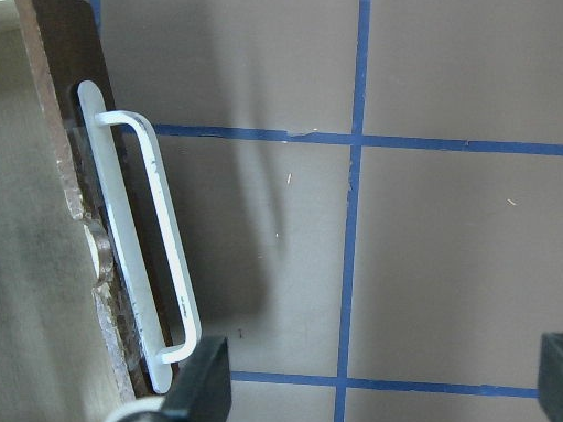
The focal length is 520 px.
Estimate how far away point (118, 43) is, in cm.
45.5
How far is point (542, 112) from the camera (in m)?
0.456
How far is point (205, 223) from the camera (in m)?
0.479
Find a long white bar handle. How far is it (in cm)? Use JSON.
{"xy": [159, 356], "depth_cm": 33.8}
